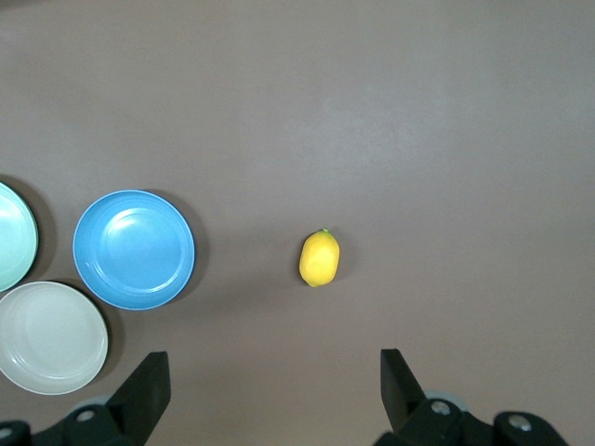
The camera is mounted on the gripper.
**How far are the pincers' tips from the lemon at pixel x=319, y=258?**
Roughly 14.7 inches

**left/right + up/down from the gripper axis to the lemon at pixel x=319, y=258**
Right 1.7 inches, down 1.3 inches

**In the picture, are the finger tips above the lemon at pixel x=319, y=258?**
No

